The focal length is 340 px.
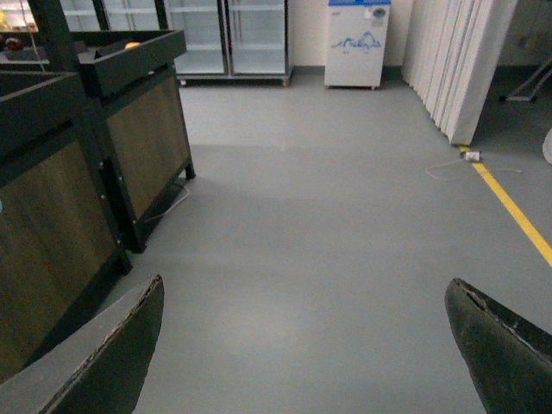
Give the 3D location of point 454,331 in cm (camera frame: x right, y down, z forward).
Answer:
(5.1, 3.4, 9.7)

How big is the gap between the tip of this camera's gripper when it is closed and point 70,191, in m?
1.096

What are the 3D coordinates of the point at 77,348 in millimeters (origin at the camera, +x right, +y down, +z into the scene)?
(-40, 28, 69)

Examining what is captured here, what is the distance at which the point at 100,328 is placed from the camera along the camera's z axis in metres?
0.075

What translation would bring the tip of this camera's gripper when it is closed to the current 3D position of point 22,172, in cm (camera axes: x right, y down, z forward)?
(-63.6, -11.7, 74.2)

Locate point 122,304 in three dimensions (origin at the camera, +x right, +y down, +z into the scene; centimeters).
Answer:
(-3.7, 2.3, 8.3)

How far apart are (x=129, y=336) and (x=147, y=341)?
0.011m

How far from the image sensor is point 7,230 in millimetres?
801

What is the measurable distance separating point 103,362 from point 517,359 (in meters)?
0.088

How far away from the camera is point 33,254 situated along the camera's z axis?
874mm

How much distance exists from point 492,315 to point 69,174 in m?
1.136

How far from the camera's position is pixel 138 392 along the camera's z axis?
8.6cm

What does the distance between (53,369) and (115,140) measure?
128.1 centimetres

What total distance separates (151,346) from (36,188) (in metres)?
0.990

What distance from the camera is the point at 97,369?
68mm

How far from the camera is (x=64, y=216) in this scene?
38.63 inches

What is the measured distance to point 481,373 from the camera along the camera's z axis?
0.278 ft

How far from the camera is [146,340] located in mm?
87

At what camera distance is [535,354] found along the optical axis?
0.228ft

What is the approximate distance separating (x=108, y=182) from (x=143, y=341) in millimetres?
1242
